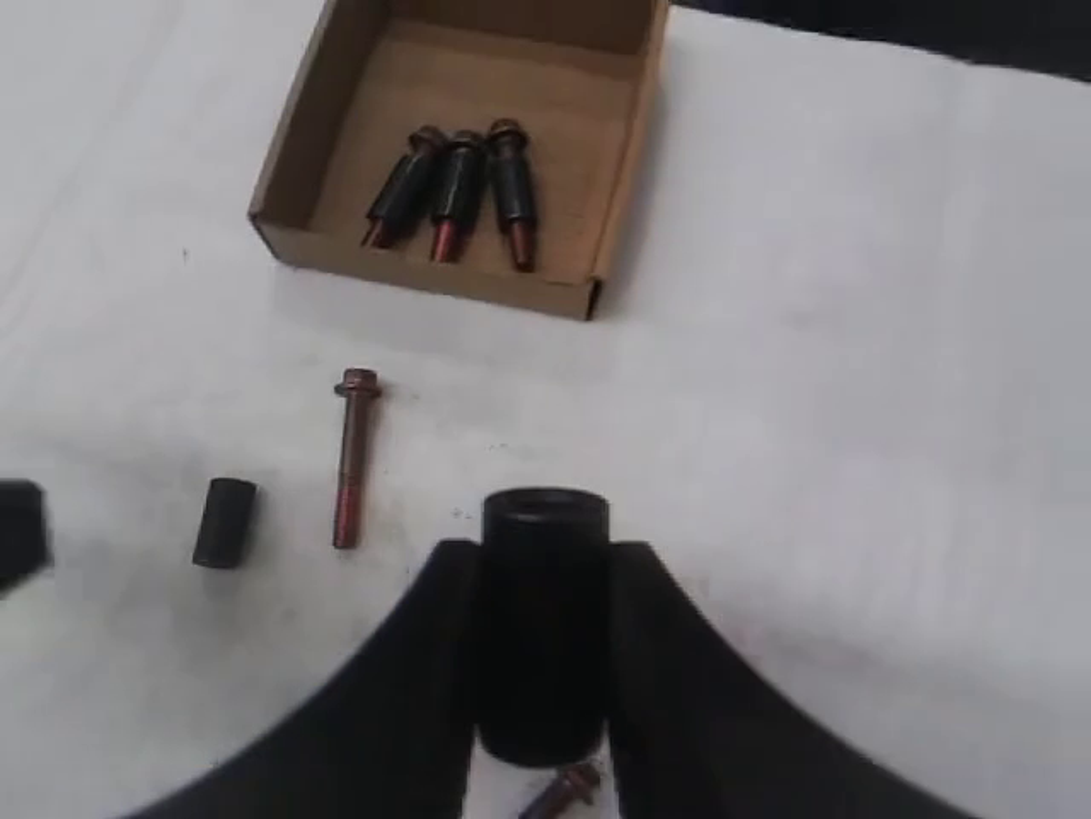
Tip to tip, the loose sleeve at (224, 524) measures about 3 cm.
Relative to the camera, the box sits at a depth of 36 cm.
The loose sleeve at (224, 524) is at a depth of 33 cm.
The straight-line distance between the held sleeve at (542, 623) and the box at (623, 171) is 28 cm.
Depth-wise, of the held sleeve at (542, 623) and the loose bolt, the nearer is the held sleeve.
